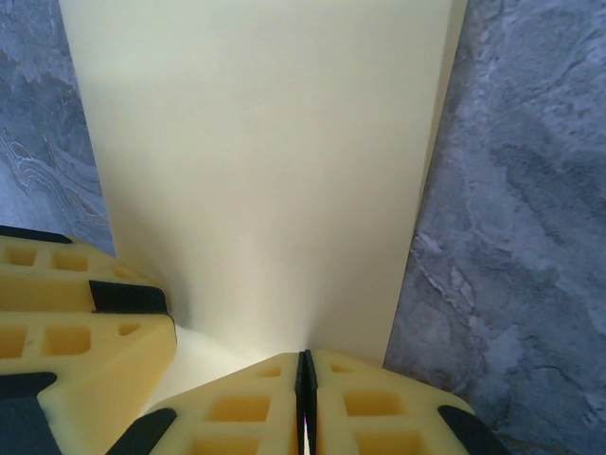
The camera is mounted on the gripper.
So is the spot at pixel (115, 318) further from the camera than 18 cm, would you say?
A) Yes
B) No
B
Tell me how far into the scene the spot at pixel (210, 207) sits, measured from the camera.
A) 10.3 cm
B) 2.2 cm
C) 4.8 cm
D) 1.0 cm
A
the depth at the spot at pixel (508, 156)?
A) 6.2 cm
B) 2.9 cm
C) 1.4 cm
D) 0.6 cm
A
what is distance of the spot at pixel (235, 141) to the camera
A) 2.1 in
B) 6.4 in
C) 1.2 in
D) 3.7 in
D
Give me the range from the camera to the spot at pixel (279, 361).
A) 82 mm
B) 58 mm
A
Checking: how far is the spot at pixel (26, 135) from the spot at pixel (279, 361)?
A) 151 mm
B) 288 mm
A
